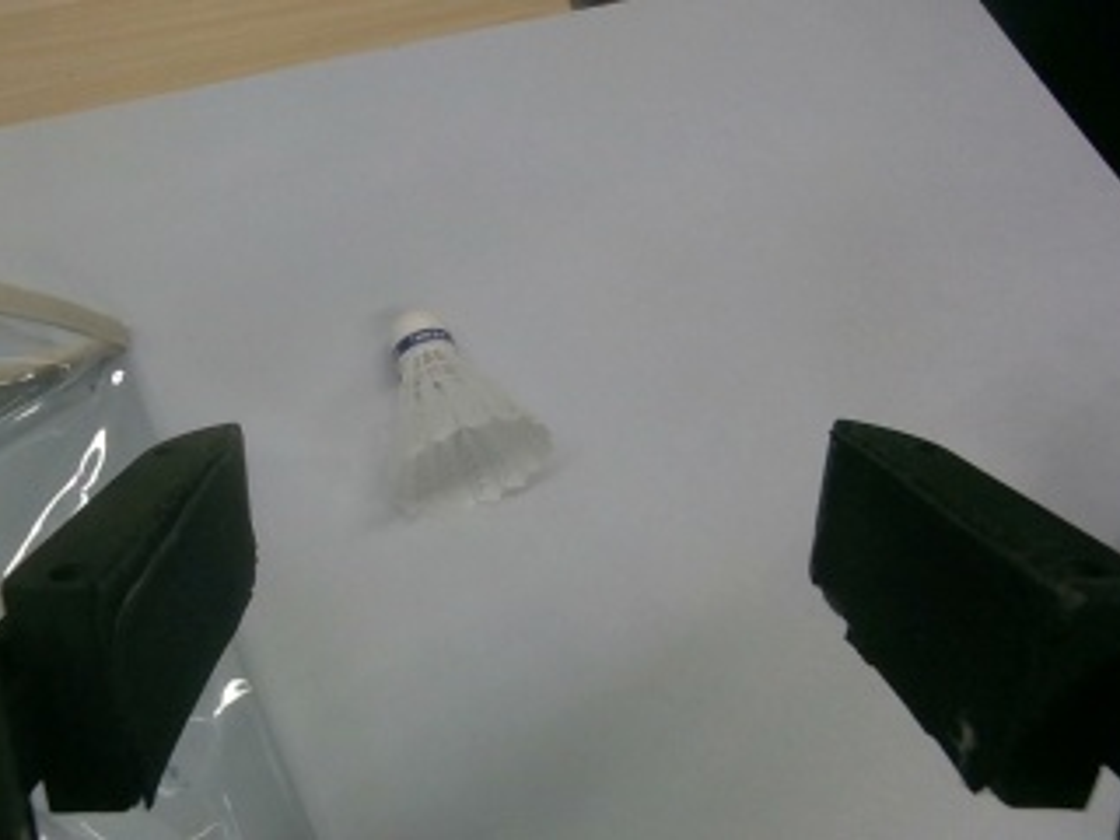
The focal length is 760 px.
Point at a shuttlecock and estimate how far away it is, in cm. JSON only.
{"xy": [453, 421], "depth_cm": 29.8}
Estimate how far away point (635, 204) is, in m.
0.38
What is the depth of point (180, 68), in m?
0.37
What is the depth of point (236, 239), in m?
0.32
